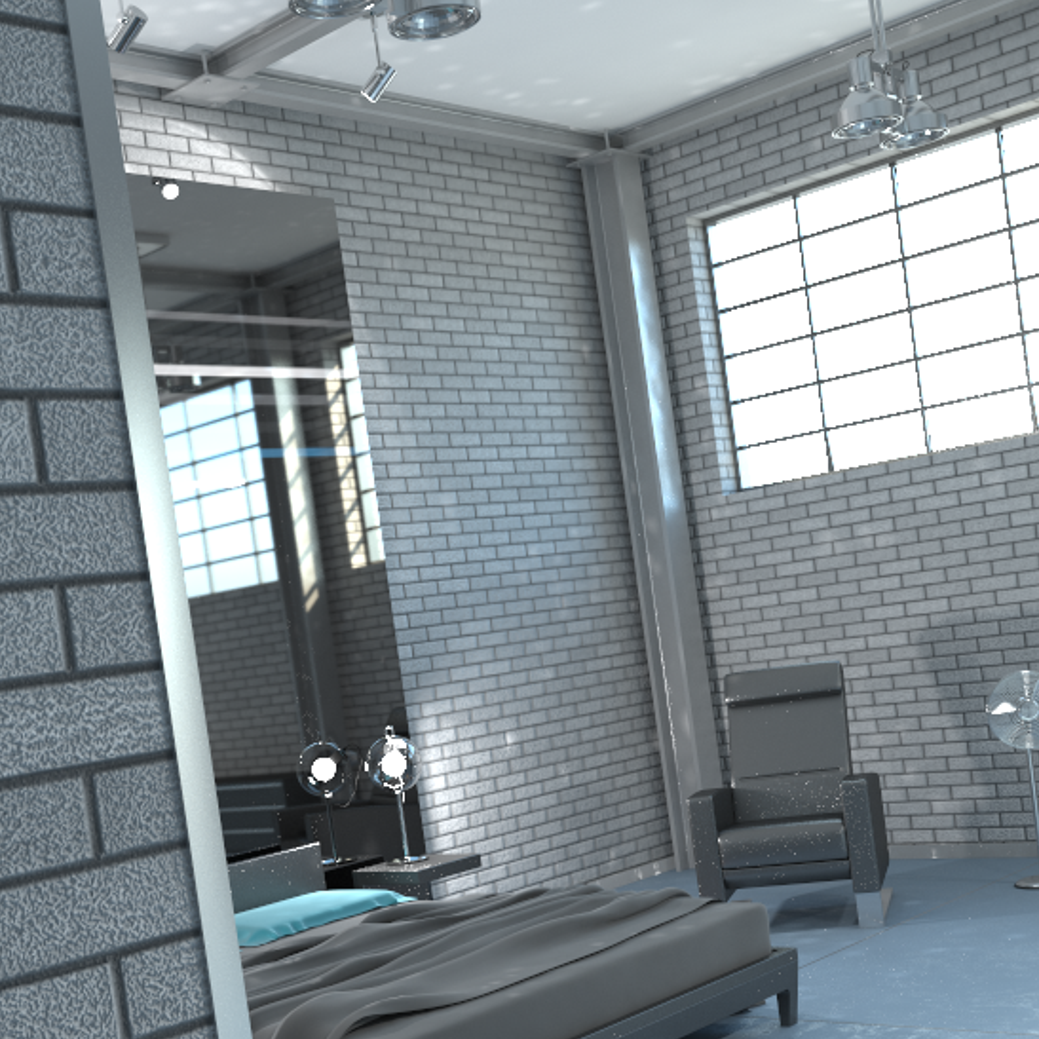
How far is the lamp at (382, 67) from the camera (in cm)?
687.2
